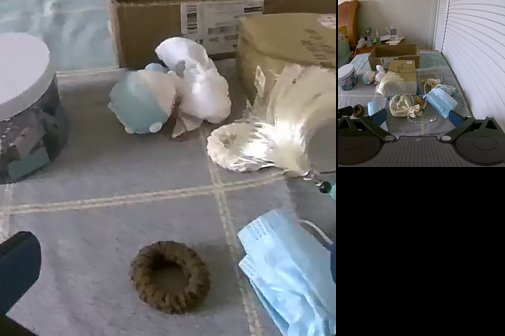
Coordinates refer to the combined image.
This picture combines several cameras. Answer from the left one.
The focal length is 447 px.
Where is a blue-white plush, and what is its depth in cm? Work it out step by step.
Location: (141, 103)
Opposite edges: (140, 134), (145, 67)
Span in the image = √((145 - 140)² + (134 - 67)²) = 67 px
Physical span ≈ 4.9 cm
Depth = focal length · physical span / span in the image = 447 · 4.9 / 67 = 32.7 cm
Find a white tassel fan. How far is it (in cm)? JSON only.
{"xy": [287, 115], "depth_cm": 27.0}
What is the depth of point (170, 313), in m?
0.229
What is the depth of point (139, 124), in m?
0.325
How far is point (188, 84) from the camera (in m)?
0.343
